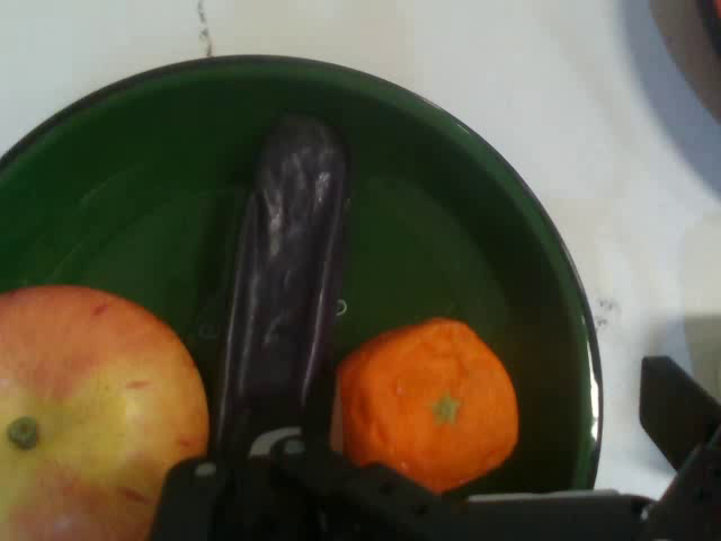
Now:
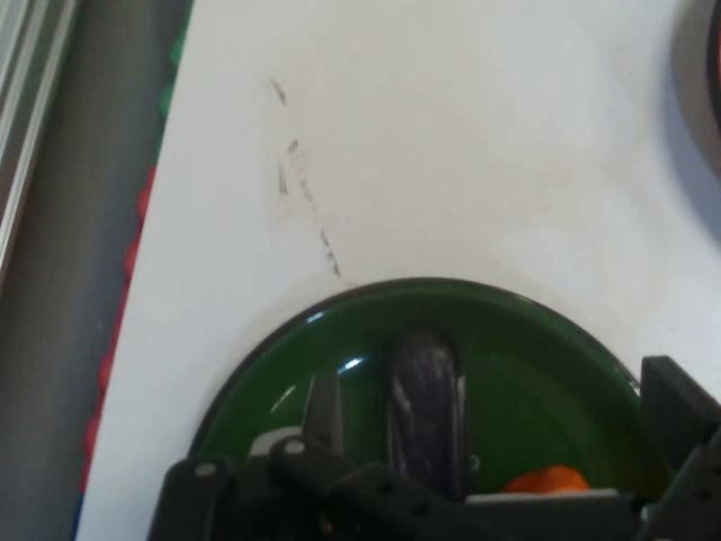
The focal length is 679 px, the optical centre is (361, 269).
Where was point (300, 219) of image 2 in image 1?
out of view
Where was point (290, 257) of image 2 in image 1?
[150, 23]
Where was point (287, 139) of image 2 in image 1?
out of view
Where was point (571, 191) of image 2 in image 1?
[510, 24]
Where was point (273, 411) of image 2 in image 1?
[88, 200]
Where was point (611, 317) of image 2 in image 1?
[530, 171]
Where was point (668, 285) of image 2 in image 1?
[597, 148]
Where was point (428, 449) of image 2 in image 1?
[294, 259]
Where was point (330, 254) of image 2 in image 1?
[205, 30]
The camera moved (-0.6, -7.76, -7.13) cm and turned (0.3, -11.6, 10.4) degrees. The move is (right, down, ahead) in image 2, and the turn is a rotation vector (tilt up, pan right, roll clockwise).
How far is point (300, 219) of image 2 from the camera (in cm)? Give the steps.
In image 1: out of view, so can't triangulate
Depth ~ 35.9 cm
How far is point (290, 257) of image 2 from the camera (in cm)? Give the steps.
In image 1: (150, 23)
Lens distortion: small
Without the rotation = (150, 23) rotated by (-0.3, 11.6, -10.4) degrees = (255, 66)
Parallax in y = 66 - 257 = -191 px
Pixels from centre = 66 - 269 = -203 px
Depth = (focal length * move down - pixels from centre * move ahead) / parallax = (679 * (-7.76) - (-203) * (-7.13)) / (-191) = (-5269.04 - 1447.39) / (-191) = -6716.43 / (-191) = 35.2 cm
